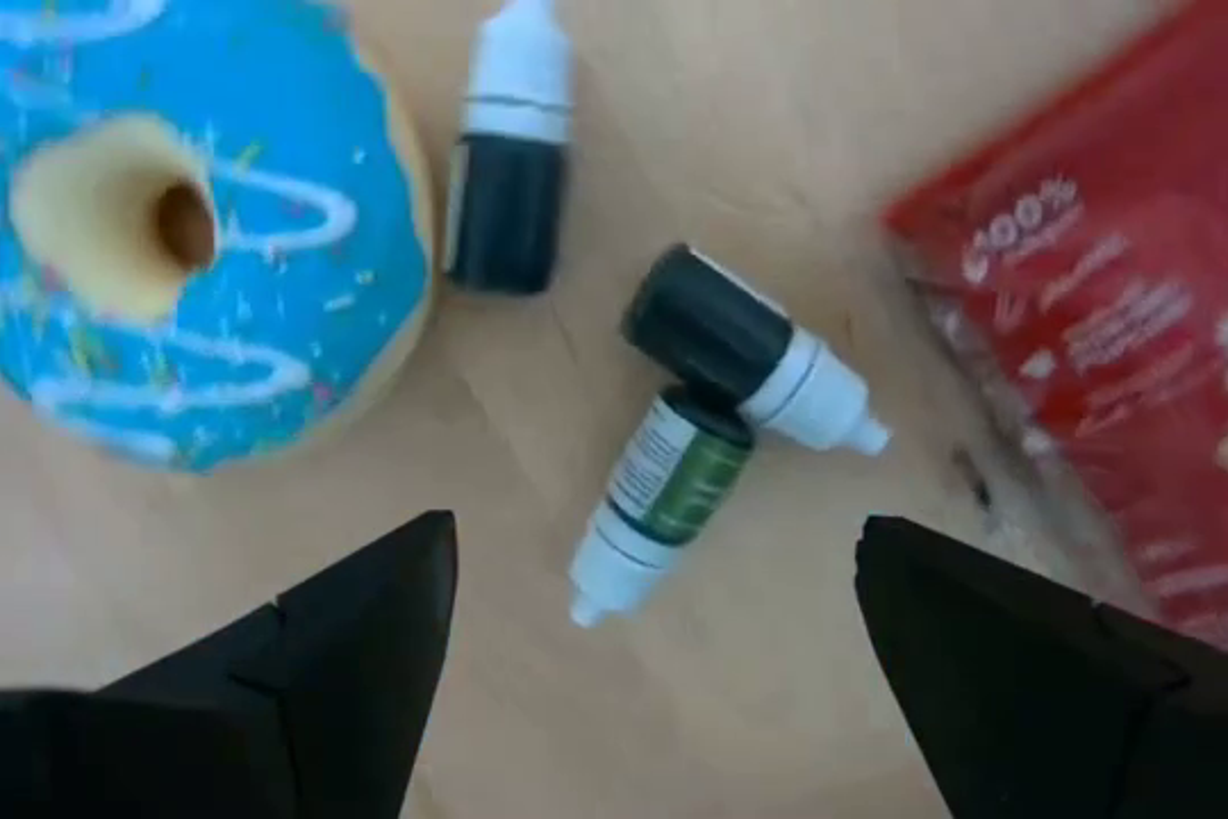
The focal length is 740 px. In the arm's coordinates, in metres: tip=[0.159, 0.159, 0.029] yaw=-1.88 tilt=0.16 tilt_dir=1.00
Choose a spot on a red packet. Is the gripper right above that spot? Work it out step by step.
Red packet: at (1124, 296)
Where the gripper would land: (659, 494)
Offset right in the picture ≈ 0.065 m
Offset up in the picture ≈ 0.036 m
Picture right, in the arm's axes = (cos(yaw), sin(yaw)) = (cos(-1.88), sin(-1.88)) = (-0.304, -0.953)
Picture up, in the arm's axes = (-sin(yaw), cos(yaw)) = (0.953, -0.304)
Move = offset right · picture right + offset up · picture up = 0.065 · (-0.304, -0.953) + 0.036 · (0.953, -0.304) = (0.015, -0.073) m
New position = tip + move = (0.159, 0.159) + (0.015, -0.073) = (0.174, 0.086) m
Distance to move = √(0.015² + (-0.073)²) = 0.075 m
Lined up (within 0.02 m)? 0.075 ≥ 0.02, so no
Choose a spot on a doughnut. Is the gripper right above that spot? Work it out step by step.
Doughnut: at (158, 224)
Where the gripper would land: (659, 494)
Offset right in the picture ≈ -0.083 m
Offset up in the picture ≈ 0.044 m
Picture right, in the arm's axes = (cos(yaw), sin(yaw)) = (cos(-1.88), sin(-1.88)) = (-0.304, -0.953)
Picture up, in the arm's axes = (-sin(yaw), cos(yaw)) = (0.953, -0.304)
Move = offset right · picture right + offset up · picture up = -0.083 · (-0.304, -0.953) + 0.044 · (0.953, -0.304) = (0.067, 0.066) m
New position = tip + move = (0.159, 0.159) + (0.067, 0.066) = (0.226, 0.225) m
Distance to move = √(0.067² + 0.066²) = 0.094 m
Lined up (within 0.02 m)? 0.094 ≥ 0.02, so no
